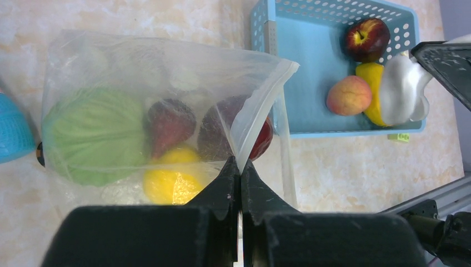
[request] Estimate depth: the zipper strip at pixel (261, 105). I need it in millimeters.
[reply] 139mm.
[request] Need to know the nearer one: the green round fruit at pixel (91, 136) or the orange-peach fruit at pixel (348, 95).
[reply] The green round fruit.
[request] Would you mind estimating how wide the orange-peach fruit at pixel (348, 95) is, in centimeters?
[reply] 6.7cm.
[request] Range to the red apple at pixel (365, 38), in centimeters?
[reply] 38.8cm.
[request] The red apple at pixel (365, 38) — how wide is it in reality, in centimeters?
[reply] 7.1cm.
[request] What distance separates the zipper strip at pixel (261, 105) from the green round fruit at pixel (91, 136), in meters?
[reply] 0.203m.
